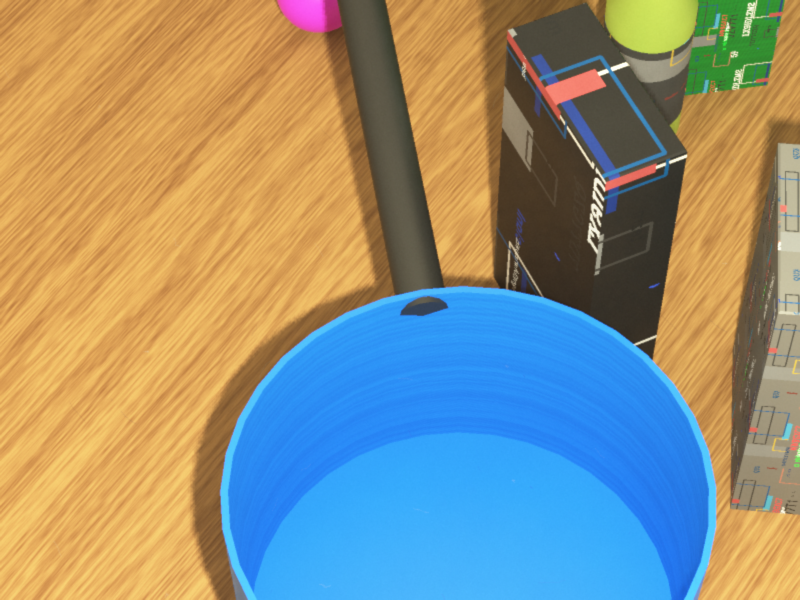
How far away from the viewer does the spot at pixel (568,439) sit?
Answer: About 102.8 cm
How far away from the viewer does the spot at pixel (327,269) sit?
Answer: About 110.7 cm
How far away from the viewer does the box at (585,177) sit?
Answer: About 92.8 cm
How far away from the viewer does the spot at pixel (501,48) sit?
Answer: About 118.9 cm
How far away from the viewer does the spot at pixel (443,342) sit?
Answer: About 98.9 cm
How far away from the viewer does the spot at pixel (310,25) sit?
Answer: About 117.3 cm
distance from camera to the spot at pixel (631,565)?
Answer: About 101.0 cm
